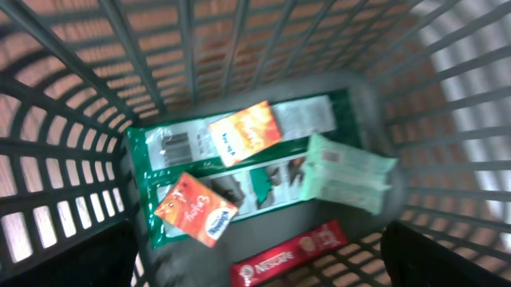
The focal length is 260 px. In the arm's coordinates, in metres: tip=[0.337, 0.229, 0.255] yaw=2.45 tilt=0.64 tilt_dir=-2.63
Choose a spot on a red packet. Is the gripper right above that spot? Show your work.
Red packet: at (194, 208)
Spot straight below the gripper: (210, 197)
Offset right in the picture ~ -0.017 m
Offset up in the picture ~ -0.011 m
Picture right, in the arm's axes = (cos(yaw), sin(yaw)) = (cos(2.45), sin(2.45)) = (-0.770, 0.638)
Picture up, in the arm's axes = (-sin(yaw), cos(yaw)) = (-0.638, -0.770)
Move = offset right * picture right + offset up * picture up = -0.017 * (-0.770, 0.638) + (-0.011) * (-0.638, -0.770) = (0.020, -0.002) m
New position = tip + move = (0.337, 0.229) + (0.020, -0.002) = (0.357, 0.227) m
Length of the move = sqrt(0.020**2 + (-0.002)**2) = 0.02010 m
Lined up (within 0.02 m)? 0.02010 >= 0.02, so no
